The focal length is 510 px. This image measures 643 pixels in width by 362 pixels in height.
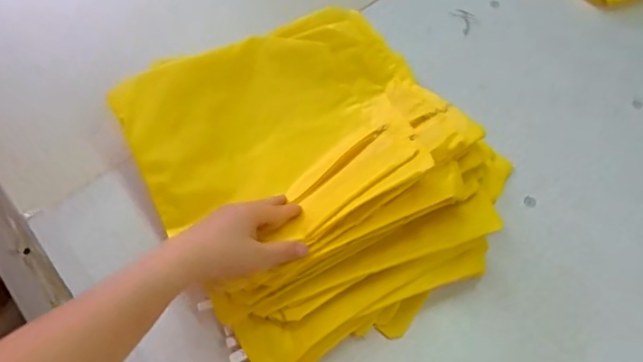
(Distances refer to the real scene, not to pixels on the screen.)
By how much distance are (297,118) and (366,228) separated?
18.0 centimetres

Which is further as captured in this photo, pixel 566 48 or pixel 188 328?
pixel 566 48

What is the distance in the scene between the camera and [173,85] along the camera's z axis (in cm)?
59.1

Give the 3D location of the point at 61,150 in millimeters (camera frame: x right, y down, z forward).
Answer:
(-358, -42, 718)

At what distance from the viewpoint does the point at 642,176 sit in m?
0.60

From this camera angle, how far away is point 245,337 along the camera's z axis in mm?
504

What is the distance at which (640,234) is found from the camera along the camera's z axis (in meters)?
0.56

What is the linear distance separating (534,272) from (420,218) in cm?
14.5

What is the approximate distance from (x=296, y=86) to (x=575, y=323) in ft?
1.32

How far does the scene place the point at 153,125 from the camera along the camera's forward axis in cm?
57.2

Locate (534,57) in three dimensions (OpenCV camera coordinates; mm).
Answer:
(284, -165, 682)

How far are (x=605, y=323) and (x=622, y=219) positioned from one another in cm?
12.2

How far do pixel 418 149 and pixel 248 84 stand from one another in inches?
9.02

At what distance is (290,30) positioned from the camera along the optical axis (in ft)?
2.12

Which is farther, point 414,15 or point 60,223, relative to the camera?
point 414,15

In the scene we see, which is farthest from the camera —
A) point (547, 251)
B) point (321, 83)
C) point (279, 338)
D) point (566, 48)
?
point (566, 48)

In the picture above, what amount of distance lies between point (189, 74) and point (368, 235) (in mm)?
283

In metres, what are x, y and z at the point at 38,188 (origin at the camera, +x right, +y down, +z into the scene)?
(-0.351, 0.009, 0.646)

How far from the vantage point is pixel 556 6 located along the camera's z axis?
71.6cm

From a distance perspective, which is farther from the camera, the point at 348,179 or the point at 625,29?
the point at 625,29

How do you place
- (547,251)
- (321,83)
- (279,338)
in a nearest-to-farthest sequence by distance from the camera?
(279,338), (547,251), (321,83)

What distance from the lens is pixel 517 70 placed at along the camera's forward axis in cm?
67.9

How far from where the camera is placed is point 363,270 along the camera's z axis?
50.6 cm
